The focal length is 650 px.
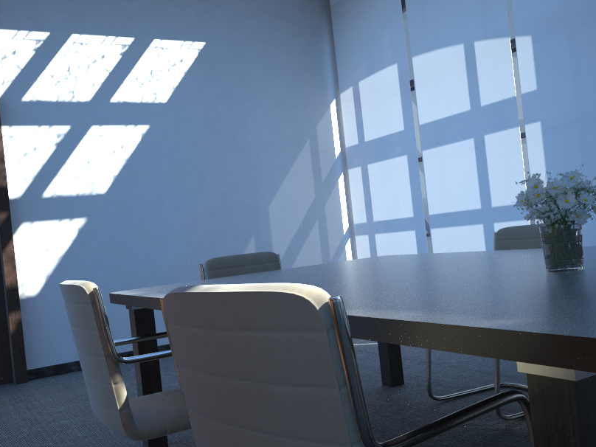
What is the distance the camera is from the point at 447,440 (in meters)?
2.94

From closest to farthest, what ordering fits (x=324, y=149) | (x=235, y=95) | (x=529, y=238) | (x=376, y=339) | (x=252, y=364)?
(x=252, y=364)
(x=376, y=339)
(x=529, y=238)
(x=235, y=95)
(x=324, y=149)

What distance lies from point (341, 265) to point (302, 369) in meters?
2.61

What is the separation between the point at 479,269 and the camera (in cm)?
232

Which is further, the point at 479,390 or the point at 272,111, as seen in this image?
the point at 272,111

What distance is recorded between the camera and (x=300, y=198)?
23.6 feet

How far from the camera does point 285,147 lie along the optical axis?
714cm

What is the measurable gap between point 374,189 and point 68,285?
4955 millimetres

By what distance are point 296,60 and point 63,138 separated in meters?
2.68

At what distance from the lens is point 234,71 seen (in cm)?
690

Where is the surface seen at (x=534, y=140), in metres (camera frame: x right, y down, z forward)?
(1.87, -0.66, 5.12)

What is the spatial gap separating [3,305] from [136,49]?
2676 mm

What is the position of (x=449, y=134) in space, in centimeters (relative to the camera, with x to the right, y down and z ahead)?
(138, -81, 594)

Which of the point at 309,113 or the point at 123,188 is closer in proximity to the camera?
the point at 123,188

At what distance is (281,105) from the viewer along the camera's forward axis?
7.15 m

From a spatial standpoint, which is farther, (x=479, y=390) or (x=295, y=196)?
(x=295, y=196)

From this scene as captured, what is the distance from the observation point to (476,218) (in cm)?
574

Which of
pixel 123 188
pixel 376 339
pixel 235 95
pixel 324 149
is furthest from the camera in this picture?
pixel 324 149

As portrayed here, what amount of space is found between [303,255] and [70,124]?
8.92 ft

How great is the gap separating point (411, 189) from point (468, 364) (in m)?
2.40

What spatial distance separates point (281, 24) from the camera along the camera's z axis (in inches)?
284

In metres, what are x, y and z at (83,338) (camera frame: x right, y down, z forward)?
(-0.77, 0.42, 2.37)

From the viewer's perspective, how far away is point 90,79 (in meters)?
6.17
